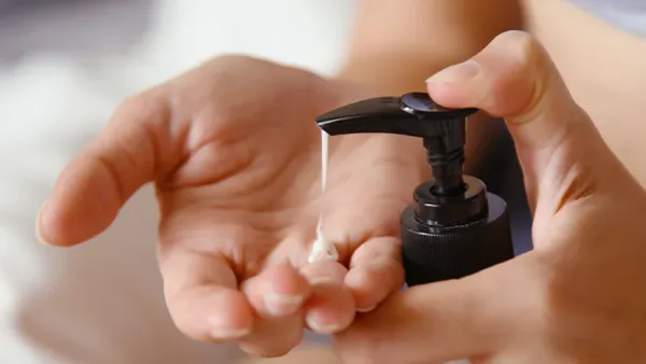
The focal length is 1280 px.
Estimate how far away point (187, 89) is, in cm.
39.6
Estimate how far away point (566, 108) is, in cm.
33.0
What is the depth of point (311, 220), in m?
0.39
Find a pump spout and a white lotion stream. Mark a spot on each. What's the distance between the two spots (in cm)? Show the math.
Pump spout: pixel (413, 125), depth ≈ 31.9 cm
White lotion stream: pixel (321, 241), depth ≈ 36.3 cm
Difference in the image plane ≈ 3.9 cm
Depth difference = 36.3 - 31.9 = 4.4 cm
Distance = sqrt(difference in the image plane^2 + depth difference^2) = sqrt(3.9^2 + 4.4^2) = 5.9 cm
